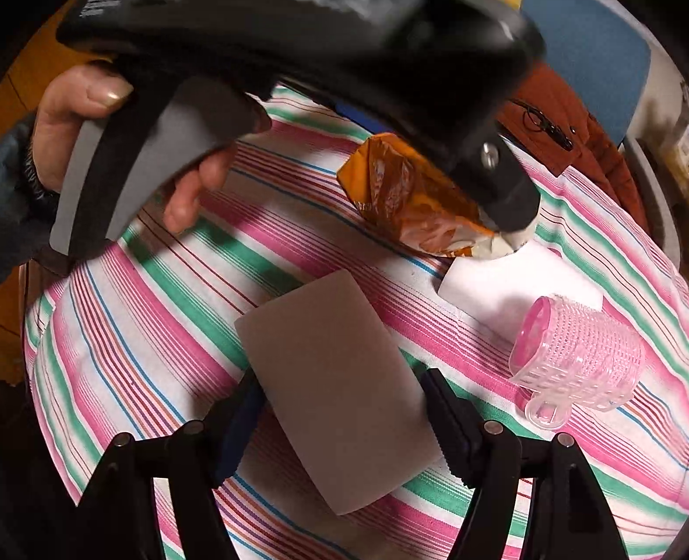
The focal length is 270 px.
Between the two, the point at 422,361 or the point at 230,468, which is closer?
the point at 230,468

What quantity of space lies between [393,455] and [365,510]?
39 millimetres

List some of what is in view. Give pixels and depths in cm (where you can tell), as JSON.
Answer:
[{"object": "packet", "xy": [400, 203]}, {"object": "flat sponge", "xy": [338, 388], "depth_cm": 10.0}, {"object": "pink cup", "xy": [580, 357]}]

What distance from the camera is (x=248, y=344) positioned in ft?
0.358

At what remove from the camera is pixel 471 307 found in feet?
0.420

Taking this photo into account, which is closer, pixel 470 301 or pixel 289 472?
pixel 289 472

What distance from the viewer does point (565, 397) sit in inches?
3.32

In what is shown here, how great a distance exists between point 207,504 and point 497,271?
0.490ft

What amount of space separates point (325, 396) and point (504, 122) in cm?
27.1

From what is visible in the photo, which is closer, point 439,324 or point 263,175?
point 439,324

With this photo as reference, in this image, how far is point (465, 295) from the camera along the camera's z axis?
126mm

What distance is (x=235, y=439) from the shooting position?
7.3cm

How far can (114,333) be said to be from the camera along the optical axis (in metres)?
0.133

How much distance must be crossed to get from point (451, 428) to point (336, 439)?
1.72 inches

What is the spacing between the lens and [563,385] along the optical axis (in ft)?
0.258

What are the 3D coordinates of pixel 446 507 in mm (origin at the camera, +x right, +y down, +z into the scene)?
(50, 108, 88)

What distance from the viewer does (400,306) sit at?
13.8 cm

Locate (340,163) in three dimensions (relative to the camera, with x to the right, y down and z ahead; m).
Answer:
(-0.003, -0.087, 0.188)
